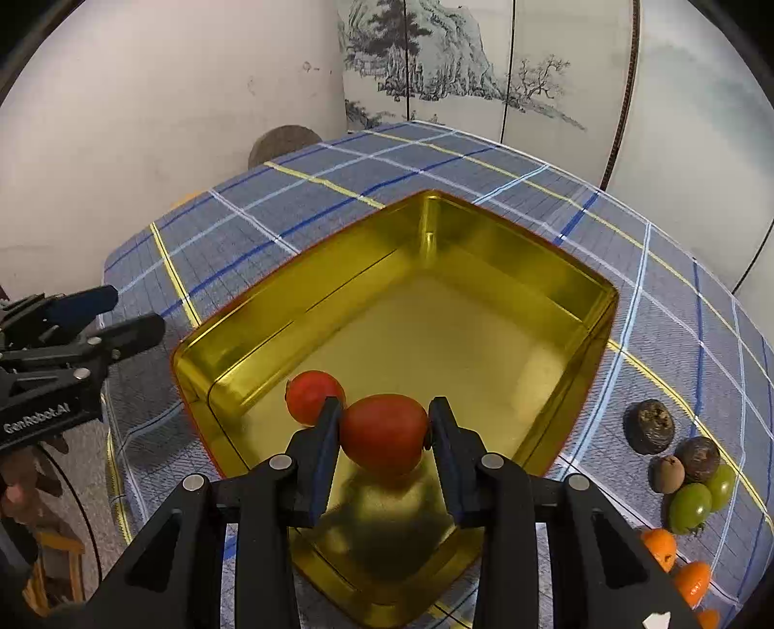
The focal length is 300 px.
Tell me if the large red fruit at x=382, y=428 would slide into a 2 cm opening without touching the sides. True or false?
False
